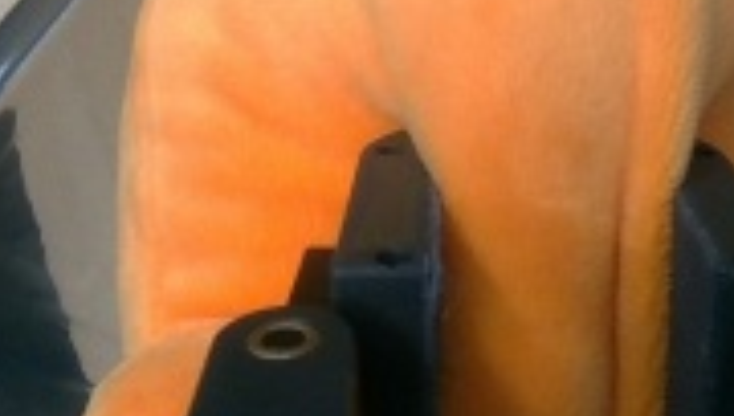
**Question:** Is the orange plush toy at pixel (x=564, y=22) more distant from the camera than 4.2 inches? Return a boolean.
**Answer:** false

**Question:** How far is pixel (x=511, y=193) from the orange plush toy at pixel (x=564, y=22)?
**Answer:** approx. 17 millimetres

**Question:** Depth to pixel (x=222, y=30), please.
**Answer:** approx. 104 millimetres

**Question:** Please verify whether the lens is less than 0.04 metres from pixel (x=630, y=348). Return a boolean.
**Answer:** false

